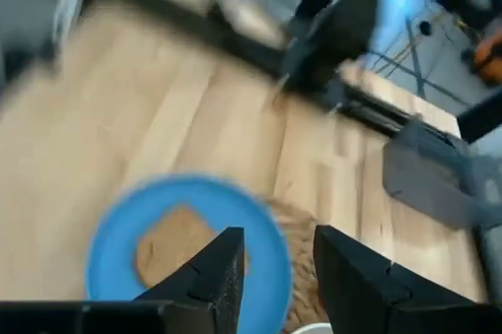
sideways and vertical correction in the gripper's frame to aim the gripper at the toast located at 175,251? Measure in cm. Move the gripper 8.6 centimeters left and 11.7 centimeters down.
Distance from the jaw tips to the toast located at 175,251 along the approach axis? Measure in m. Approx. 0.167 meters.
